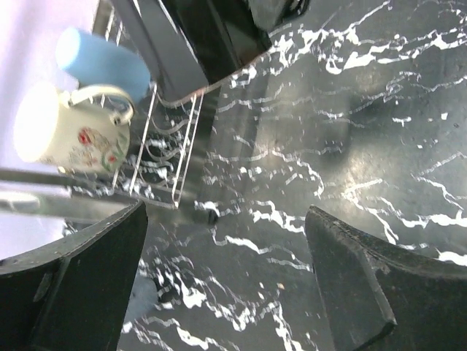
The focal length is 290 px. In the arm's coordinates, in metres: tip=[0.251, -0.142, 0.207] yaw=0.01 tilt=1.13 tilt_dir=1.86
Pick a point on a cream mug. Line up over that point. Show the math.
Cream mug: pixel (66, 139)
Going straight down, the gripper lands at: (317, 222)
Offset right in the picture ≈ -0.272 m
Offset up in the picture ≈ 0.102 m
Picture right, in the arm's axes = (cos(yaw), sin(yaw)) = (cos(0.01), sin(0.01)) = (1.000, 0.010)
Picture up, in the arm's axes = (-sin(yaw), cos(yaw)) = (-0.010, 1.000)
Move = offset right * picture right + offset up * picture up = -0.272 * (1.000, 0.010) + 0.102 * (-0.010, 1.000) = (-0.273, 0.099) m
Goal = tip + move = (0.251, -0.142) + (-0.273, 0.099) = (-0.022, -0.043) m
Length of the move = sqrt((-0.273)^2 + 0.099^2) = 0.290 m
Already lined up (within 0.02 m)? 0.290 >= 0.02, so no
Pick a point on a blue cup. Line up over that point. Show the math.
Blue cup: pixel (102, 62)
Going straight down, the gripper lands at: (317, 222)
Offset right in the picture ≈ -0.235 m
Offset up in the picture ≈ 0.203 m
Picture right, in the arm's axes = (cos(yaw), sin(yaw)) = (cos(0.01), sin(0.01)) = (1.000, 0.010)
Picture up, in the arm's axes = (-sin(yaw), cos(yaw)) = (-0.010, 1.000)
Move = offset right * picture right + offset up * picture up = -0.235 * (1.000, 0.010) + 0.203 * (-0.010, 1.000) = (-0.237, 0.201) m
Goal = tip + move = (0.251, -0.142) + (-0.237, 0.201) = (0.014, 0.059) m
Length of the move = sqrt((-0.237)^2 + 0.201^2) = 0.311 m
Already lined up (within 0.02 m)? 0.311 >= 0.02, so no
